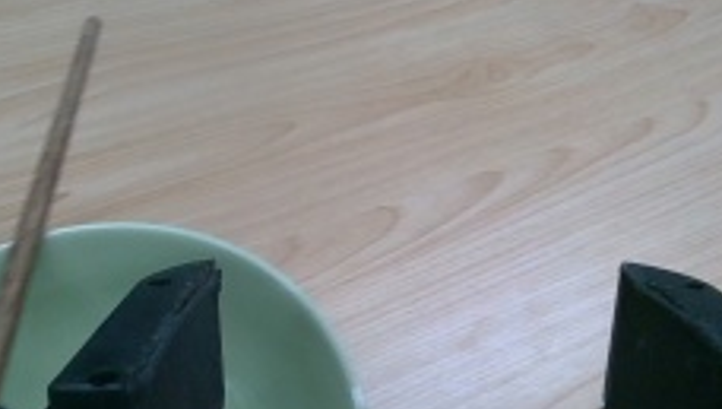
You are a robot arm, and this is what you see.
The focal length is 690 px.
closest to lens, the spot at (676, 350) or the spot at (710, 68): The spot at (676, 350).
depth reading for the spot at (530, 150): 30.3 cm.
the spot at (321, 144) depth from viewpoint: 29.7 cm.
